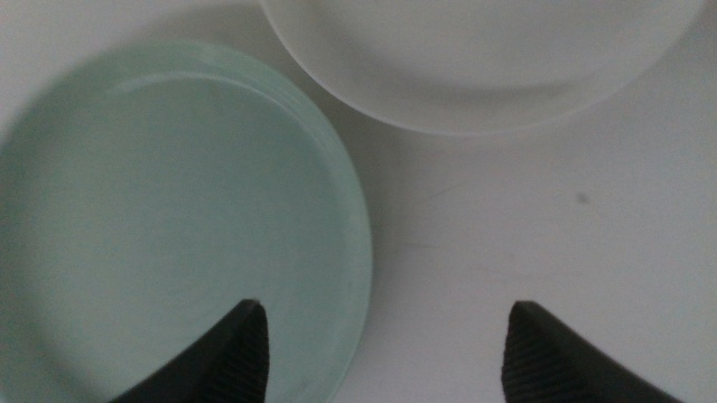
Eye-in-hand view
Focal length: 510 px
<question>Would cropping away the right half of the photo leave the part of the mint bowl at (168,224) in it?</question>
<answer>Yes</answer>
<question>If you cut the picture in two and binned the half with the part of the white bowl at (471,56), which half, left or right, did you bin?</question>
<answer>Right</answer>
